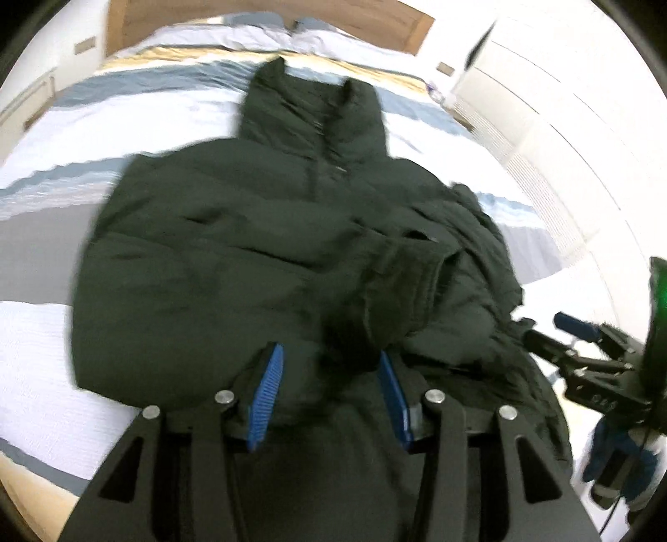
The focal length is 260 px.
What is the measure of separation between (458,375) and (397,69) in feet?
4.57

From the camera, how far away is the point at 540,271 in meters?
0.46

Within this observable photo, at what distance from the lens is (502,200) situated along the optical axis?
564 millimetres

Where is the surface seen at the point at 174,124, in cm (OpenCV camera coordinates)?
(-29.7, -29.4, 35.4)

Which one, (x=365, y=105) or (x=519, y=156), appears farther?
(x=519, y=156)

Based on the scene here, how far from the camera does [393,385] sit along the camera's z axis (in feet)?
0.29

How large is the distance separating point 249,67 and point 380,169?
0.65m

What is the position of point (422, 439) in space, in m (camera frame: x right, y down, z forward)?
(0.027, 0.048, 0.063)

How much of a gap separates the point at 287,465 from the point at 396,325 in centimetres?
11.4

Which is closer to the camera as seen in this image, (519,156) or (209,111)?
(209,111)

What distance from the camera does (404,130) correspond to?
1.879 feet

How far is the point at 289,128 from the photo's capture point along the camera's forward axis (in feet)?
1.09

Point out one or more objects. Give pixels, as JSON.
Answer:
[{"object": "large black puffer jacket", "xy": [234, 249]}]

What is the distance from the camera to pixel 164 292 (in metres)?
0.15

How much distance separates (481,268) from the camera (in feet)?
0.84

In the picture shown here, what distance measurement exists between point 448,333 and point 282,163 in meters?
0.27

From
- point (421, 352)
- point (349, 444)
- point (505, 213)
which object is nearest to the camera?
point (349, 444)

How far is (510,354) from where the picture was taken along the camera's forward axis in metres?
0.21
